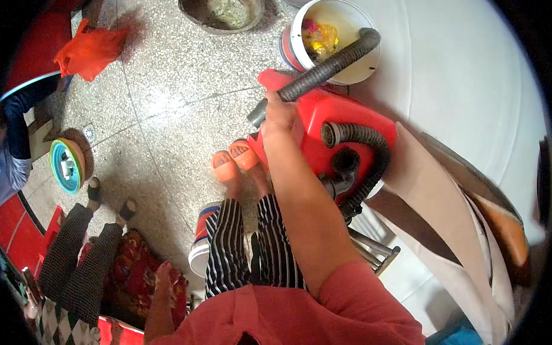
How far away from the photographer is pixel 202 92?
26.92 inches

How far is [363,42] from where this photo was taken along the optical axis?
32.1 cm

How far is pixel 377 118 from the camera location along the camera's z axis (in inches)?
15.61

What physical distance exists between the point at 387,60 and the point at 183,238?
58.12 inches

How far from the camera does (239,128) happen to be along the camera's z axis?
2.672 ft

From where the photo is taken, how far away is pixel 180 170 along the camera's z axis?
0.844m

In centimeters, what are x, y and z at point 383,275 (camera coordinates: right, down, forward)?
(50.7, 46.6, 64.9)

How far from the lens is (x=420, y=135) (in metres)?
0.462

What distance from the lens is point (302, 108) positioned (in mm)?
408

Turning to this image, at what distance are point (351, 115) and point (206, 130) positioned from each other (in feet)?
2.082

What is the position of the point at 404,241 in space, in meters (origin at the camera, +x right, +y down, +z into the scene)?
(0.371, 0.189, 0.407)

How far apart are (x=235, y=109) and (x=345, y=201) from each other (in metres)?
0.590

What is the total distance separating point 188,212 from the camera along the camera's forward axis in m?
0.979

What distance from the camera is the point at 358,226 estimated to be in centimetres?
104.5

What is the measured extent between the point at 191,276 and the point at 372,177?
154.5 cm

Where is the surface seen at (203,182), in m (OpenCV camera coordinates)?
(-0.376, 0.048, 0.911)

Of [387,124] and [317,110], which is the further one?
[387,124]

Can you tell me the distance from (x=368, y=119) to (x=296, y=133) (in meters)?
0.177

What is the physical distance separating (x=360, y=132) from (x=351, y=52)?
19.1cm
